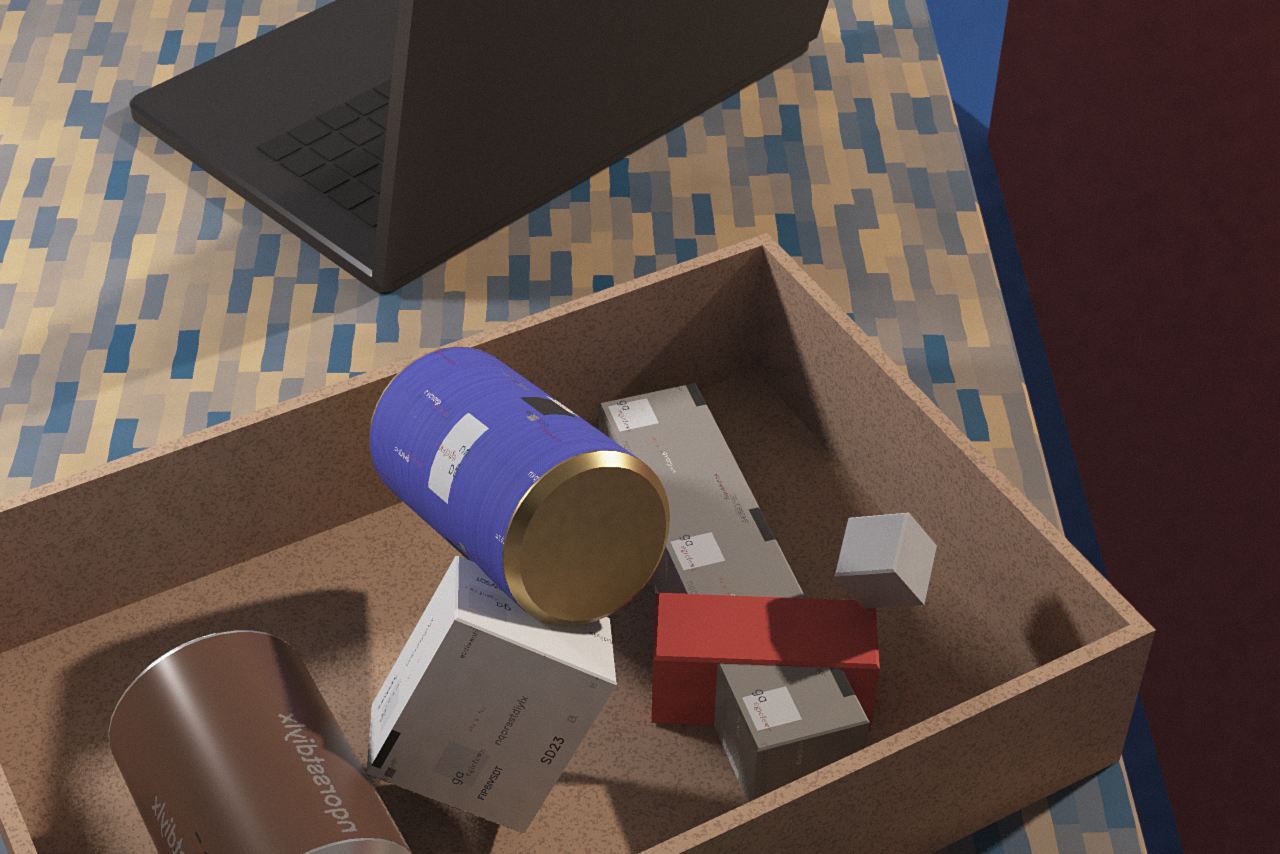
**Question:** which of the box at 488,701 and the laptop at 455,110 does the camera see from farther away
**Answer:** the laptop

**Question:** which of the block at 886,561 and the surface at 806,368 does the camera see from farther away
**Answer:** the surface at 806,368

**Question:** which of the surface at 1034,793 and the surface at 603,124 does the camera see from farther away
**Answer:** the surface at 603,124

**Question:** which of the can at 520,485 and the surface at 271,371 does the camera see from farther away
**Answer:** the surface at 271,371

**Question:** which of the surface at 78,454 and the surface at 232,667 does the camera see from farther away
**Answer:** the surface at 78,454

**Question:** Can you estimate how far the box at 488,701 is from the block at 886,561? Roughly is fine.
**Answer:** 16cm

